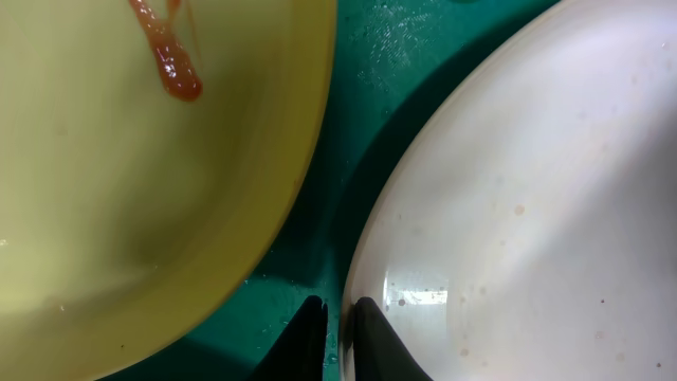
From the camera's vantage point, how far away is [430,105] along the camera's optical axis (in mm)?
90

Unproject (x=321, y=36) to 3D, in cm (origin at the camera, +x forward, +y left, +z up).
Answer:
(6.7, 0.4, 3.0)

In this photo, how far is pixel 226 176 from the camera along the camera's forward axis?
0.284 feet

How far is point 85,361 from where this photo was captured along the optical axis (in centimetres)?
8.9

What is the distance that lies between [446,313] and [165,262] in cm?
8.5

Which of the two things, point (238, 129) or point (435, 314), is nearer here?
point (238, 129)

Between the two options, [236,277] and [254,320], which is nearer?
[236,277]

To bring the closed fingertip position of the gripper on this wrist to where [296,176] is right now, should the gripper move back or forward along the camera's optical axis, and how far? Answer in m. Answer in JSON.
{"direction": "back", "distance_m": 0.025}

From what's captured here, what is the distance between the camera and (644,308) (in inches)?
4.64

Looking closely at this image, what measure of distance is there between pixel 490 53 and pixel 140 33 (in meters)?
0.083

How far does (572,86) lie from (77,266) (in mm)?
142

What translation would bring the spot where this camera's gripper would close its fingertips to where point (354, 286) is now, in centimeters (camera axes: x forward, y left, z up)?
(0.4, -0.5, 0.6)

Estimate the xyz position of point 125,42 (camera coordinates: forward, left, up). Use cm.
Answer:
(7.5, 4.8, 3.3)

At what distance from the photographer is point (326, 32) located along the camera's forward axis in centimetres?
6.6

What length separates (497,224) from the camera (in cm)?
10.2

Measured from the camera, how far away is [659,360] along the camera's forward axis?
0.403 ft

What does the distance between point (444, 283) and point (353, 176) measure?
44 millimetres

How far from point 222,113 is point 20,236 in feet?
0.213

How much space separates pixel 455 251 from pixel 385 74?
5.5cm

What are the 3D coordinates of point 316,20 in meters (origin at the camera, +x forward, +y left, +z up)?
(0.067, 0.005, 0.033)

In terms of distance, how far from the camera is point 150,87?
0.079 meters

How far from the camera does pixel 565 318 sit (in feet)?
0.385

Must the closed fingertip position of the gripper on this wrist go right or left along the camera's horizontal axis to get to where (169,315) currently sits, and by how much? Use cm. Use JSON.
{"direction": "left", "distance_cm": 4.3}

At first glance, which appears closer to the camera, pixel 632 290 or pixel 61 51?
pixel 61 51

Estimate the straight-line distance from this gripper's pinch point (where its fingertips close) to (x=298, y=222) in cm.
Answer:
2.7
